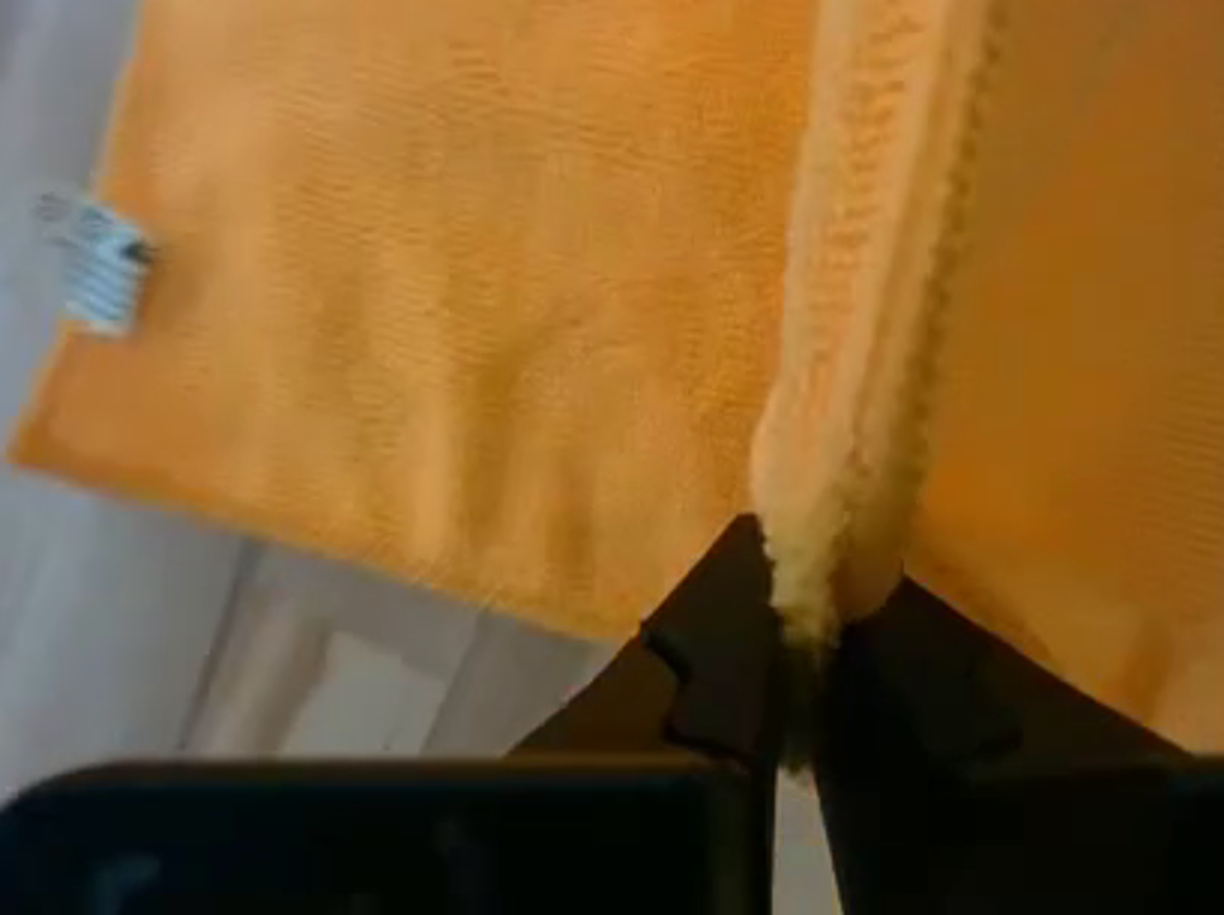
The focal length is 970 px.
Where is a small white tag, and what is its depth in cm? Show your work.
Location: (100, 243)
Edges: (82, 192), (123, 333)
Apparent span = sqrt((123 - 82)^2 + (333 - 192)^2) = 147 px
True span: about 2.9 cm
Distance = focal length * true span / apparent span = 970 * 2.9 / 147 = 19.1 cm
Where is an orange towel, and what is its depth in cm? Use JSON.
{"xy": [486, 115], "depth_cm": 17.1}
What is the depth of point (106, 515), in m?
0.194
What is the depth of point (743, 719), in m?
0.063
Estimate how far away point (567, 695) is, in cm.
18.1
